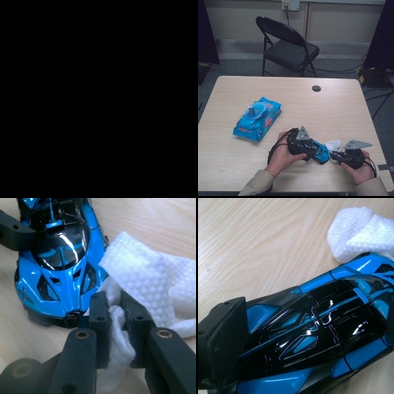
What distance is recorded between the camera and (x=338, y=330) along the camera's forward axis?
9.2 centimetres

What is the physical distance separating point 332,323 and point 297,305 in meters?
0.023

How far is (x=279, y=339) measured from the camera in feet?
0.302

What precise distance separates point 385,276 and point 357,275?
21 millimetres

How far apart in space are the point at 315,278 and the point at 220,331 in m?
0.075

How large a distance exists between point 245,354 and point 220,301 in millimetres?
76

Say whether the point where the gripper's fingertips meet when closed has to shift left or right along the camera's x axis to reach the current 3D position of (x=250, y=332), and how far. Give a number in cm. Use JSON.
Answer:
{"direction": "left", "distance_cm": 3.5}

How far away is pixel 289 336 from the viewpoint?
0.093 meters

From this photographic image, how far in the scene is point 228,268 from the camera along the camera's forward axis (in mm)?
160

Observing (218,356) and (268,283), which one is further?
(268,283)

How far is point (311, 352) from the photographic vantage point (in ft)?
0.295

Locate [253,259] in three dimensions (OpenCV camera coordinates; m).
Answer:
(-0.040, -0.034, 0.165)

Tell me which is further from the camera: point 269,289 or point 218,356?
point 269,289

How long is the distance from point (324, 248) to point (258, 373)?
0.130m

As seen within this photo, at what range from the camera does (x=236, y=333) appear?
0.077 m

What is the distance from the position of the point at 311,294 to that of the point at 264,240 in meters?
0.099

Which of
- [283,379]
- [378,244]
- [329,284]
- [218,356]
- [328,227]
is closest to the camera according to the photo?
[218,356]

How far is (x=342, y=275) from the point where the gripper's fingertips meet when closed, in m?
0.031

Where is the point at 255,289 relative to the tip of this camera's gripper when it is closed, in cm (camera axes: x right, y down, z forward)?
(-4.6, -1.3, 3.4)

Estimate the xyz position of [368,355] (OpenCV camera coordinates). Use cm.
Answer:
(3.9, 3.2, 9.5)

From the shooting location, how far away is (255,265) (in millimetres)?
161

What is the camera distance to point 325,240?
0.177 m

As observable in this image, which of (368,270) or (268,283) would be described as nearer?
(368,270)

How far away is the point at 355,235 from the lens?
13.9cm

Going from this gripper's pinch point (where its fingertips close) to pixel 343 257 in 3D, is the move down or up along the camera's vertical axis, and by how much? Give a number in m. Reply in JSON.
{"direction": "up", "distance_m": 0.041}

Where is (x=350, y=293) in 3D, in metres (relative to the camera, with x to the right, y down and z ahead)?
(0.032, -0.002, 0.102)

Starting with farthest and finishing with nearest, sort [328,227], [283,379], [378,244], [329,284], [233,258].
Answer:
1. [328,227]
2. [233,258]
3. [378,244]
4. [329,284]
5. [283,379]
